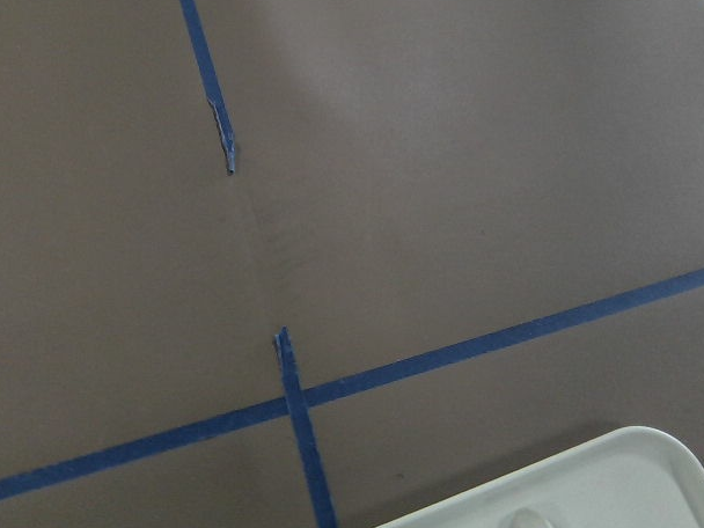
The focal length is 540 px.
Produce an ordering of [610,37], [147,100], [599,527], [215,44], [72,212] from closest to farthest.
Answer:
[599,527]
[72,212]
[147,100]
[215,44]
[610,37]

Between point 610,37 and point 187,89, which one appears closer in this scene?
point 187,89

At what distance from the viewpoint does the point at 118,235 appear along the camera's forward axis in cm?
30.9

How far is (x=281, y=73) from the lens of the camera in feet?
1.195

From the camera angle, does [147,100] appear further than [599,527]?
Yes

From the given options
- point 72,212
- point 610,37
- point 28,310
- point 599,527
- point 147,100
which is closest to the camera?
point 599,527

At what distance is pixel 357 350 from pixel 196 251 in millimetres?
108

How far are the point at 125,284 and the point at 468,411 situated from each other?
20.0 centimetres

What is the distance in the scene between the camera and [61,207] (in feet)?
1.028

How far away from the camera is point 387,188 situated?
0.335m

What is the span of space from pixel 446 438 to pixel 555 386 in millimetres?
68

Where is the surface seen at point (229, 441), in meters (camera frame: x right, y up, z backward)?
(-0.062, -0.090, -0.270)

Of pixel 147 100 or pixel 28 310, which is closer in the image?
pixel 28 310

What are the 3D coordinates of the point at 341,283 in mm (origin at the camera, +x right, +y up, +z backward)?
(-6, -11, -308)

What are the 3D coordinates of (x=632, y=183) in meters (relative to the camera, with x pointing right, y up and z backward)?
(0.181, 0.052, -0.350)

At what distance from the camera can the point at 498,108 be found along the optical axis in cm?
36.7

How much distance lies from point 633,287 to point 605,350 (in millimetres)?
46

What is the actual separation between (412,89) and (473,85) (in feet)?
0.140

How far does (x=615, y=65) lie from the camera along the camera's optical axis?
39.0 centimetres

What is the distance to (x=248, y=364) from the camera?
286 mm

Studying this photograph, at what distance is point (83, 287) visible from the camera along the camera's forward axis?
0.969ft

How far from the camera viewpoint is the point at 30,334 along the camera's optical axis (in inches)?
11.16

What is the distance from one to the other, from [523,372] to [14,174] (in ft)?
1.041
